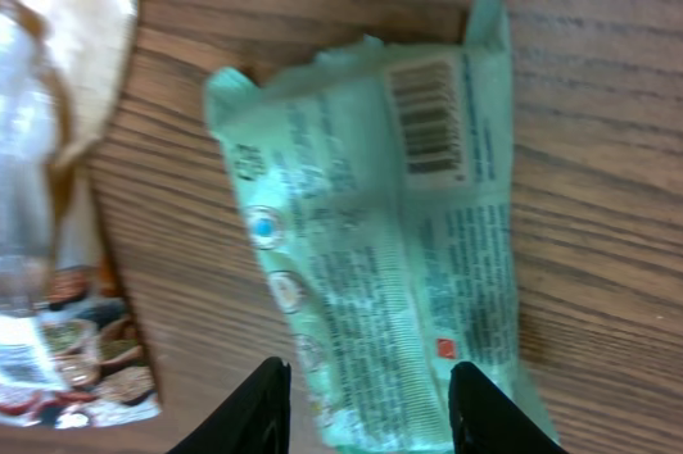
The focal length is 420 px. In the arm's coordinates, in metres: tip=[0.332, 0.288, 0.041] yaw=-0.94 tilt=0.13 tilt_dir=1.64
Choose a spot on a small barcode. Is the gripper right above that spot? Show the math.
Small barcode: pixel (423, 84)
Spot straight below the gripper: (388, 326)
Gap right in the image ≈ 0.007 m
Gap up in the image ≈ 0.063 m
Image right, in the arm's axes = (cos(yaw), sin(yaw)) = (cos(-0.94), sin(-0.94)) = (0.590, -0.808)
Image up, in the arm's axes = (-sin(yaw), cos(yaw)) = (0.808, 0.590)
Move = gap right × image right + gap up × image up = 0.007 × (0.590, -0.808) + 0.063 × (0.808, 0.590) = (0.055, 0.032) m
Target = tip + move = (0.332, 0.288) + (0.055, 0.032) = (0.387, 0.320) m
Length of the move = √(0.055² + 0.032²) = 0.064 m
Lined up (within 0.02 m)? 0.064 ≥ 0.02, so no
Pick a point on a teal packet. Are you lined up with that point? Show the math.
Teal packet: pixel (367, 141)
Spot straight below the gripper: (388, 326)
Gap right in the image ≈ -0.006 m
Gap up in the image ≈ 0.050 m
Image right, in the arm's axes = (cos(yaw), sin(yaw)) = (cos(-0.94), sin(-0.94)) = (0.590, -0.808)
Image up, in the arm's axes = (-sin(yaw), cos(yaw)) = (0.808, 0.590)
Move = gap right × image right + gap up × image up = -0.006 × (0.590, -0.808) + 0.050 × (0.808, 0.590) = (0.037, 0.034) m
Target = tip + move = (0.332, 0.288) + (0.037, 0.034) = (0.369, 0.322) m
Length of the move = √(0.037² + 0.034²) = 0.050 m
Lined up (within 0.02 m)? 0.050 ≥ 0.02, so no
